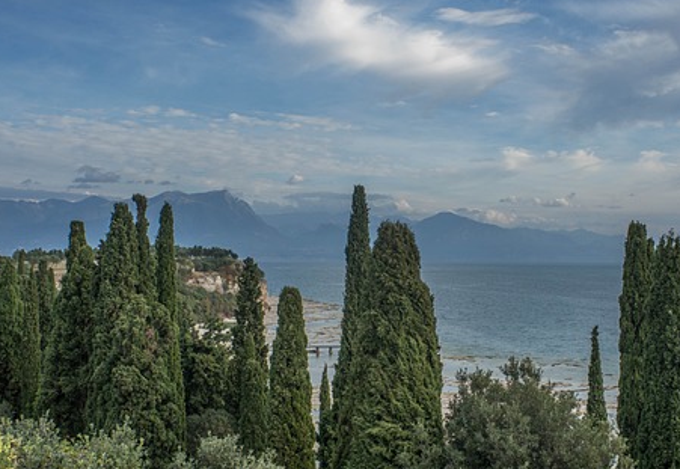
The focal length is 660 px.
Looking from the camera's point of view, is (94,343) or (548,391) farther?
(94,343)

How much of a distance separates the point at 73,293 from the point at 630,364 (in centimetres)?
1751

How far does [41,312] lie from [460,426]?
2700cm

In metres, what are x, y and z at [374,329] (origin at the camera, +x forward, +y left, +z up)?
(12.59, -0.66, -1.81)

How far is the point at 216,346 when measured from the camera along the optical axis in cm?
2587

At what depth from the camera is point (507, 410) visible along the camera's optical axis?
462 inches

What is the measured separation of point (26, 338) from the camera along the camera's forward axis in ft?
96.4

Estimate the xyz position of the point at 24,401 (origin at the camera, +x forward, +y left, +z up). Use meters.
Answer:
(27.93, 13.18, -7.01)

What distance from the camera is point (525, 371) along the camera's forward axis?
42.8 feet

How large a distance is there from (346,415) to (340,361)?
188 inches

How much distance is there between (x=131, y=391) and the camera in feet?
54.6

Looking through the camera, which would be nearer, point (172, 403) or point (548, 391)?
point (548, 391)

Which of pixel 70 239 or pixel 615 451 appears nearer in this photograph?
pixel 615 451

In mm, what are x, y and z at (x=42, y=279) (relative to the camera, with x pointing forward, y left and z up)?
(34373, 15339, -2337)

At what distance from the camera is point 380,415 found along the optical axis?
11.8m

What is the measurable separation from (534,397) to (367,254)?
9637mm

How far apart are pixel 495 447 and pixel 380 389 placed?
2.19m

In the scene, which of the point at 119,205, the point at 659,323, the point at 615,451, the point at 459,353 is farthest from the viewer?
the point at 459,353

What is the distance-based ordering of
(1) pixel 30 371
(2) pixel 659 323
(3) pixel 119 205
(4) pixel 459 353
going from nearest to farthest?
(2) pixel 659 323, (3) pixel 119 205, (1) pixel 30 371, (4) pixel 459 353

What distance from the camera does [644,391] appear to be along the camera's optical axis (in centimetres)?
1547

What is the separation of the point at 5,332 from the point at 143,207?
10.6 m

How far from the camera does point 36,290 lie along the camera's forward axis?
31.4 m

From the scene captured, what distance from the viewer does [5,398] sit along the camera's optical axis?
2948 cm
